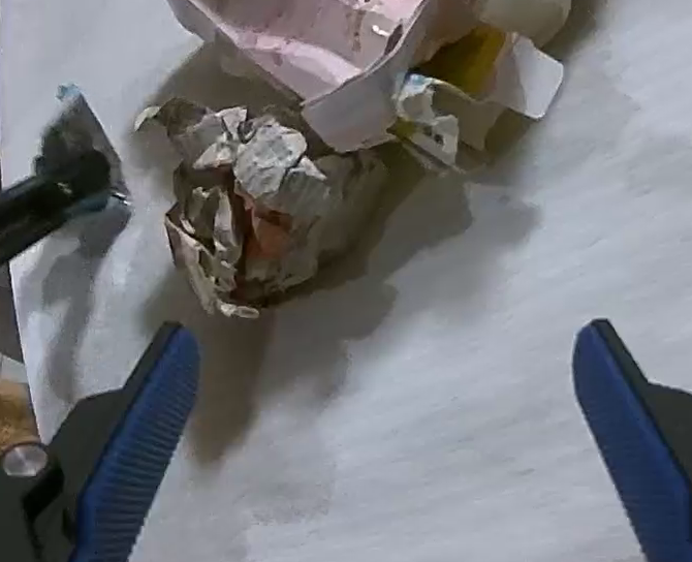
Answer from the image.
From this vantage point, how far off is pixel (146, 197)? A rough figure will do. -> about 300 mm
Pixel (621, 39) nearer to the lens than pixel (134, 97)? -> yes
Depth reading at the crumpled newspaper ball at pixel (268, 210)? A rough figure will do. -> about 214 mm
